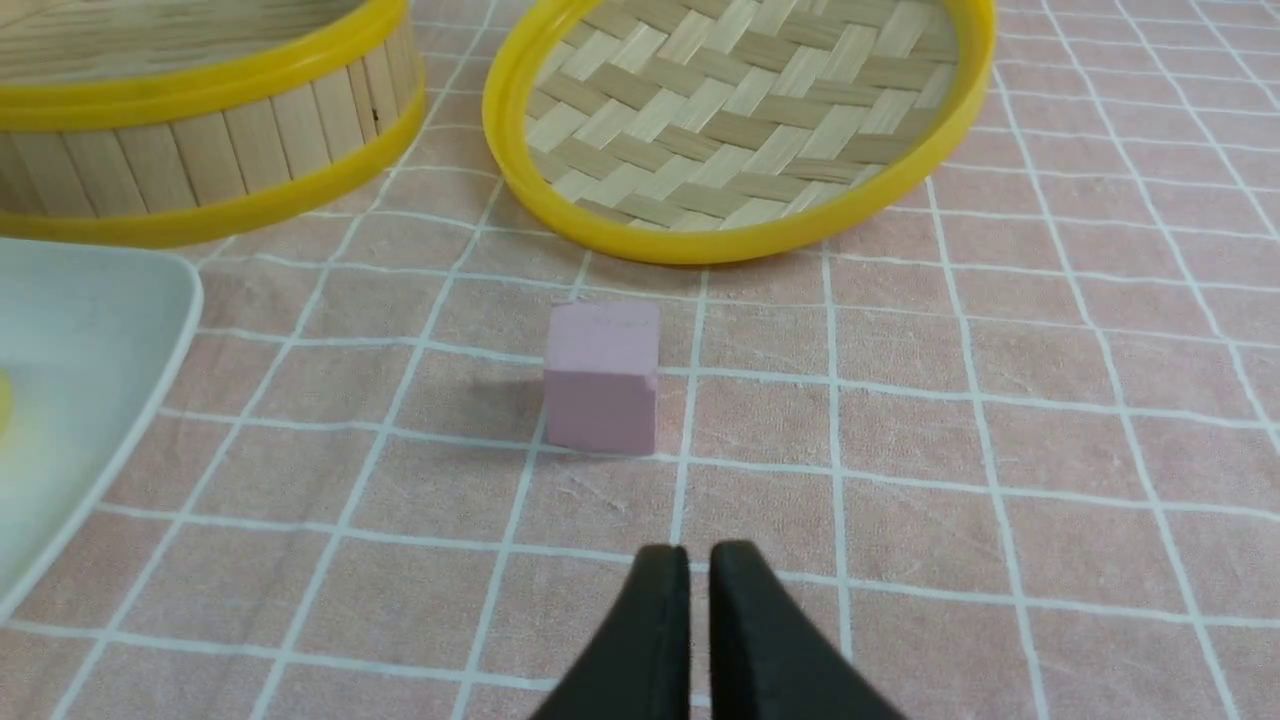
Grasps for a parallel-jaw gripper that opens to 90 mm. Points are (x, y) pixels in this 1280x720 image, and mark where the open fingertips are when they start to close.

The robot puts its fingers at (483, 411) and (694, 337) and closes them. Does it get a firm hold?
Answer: Yes

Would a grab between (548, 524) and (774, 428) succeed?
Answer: No

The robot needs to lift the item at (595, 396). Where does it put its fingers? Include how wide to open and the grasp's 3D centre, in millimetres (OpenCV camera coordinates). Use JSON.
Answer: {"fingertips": [[518, 396], [689, 398]], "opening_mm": 56, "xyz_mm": [-18, 7, 297]}

